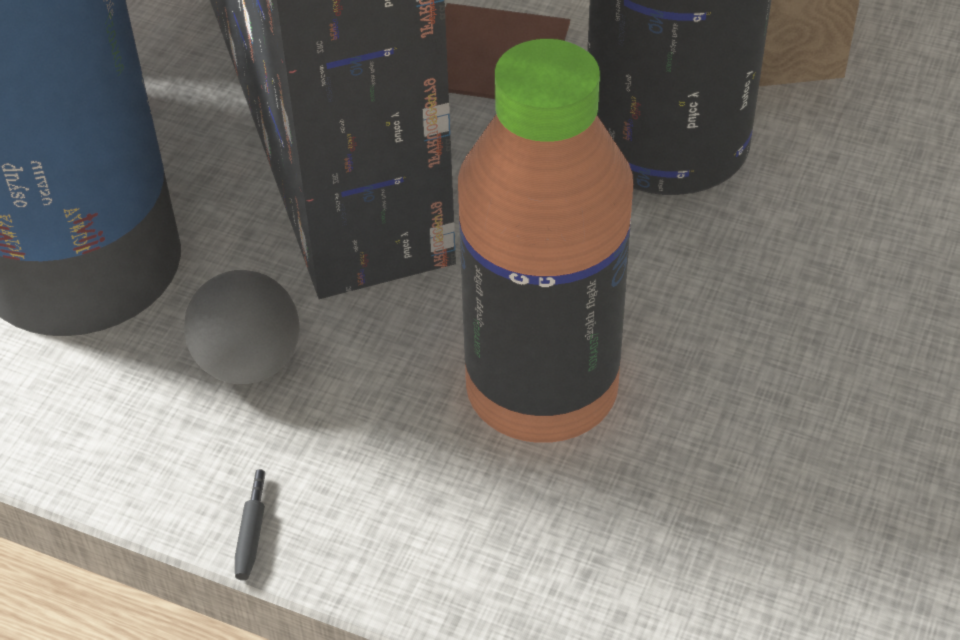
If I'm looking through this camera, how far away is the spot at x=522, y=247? roughly 48.6 cm
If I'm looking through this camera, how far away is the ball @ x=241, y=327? roughly 54.8 cm
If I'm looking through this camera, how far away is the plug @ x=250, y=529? roughly 52.9 cm
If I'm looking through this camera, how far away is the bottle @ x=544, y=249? roughly 48.5 cm
